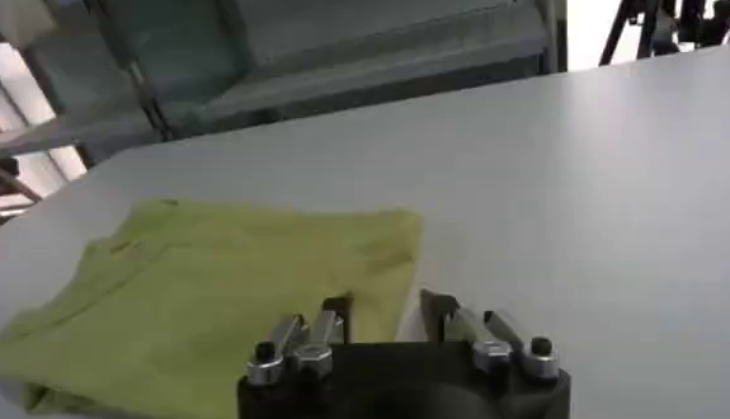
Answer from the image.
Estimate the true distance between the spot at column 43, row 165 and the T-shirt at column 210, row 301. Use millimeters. 2783 millimeters
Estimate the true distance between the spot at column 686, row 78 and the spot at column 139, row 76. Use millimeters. 1103 millimeters
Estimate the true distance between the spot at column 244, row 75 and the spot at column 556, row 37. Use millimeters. 1000 millimeters
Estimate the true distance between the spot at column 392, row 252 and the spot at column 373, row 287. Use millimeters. 31 millimeters
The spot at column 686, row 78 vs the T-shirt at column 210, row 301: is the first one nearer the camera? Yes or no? no
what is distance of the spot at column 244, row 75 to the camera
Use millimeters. 1404 millimeters
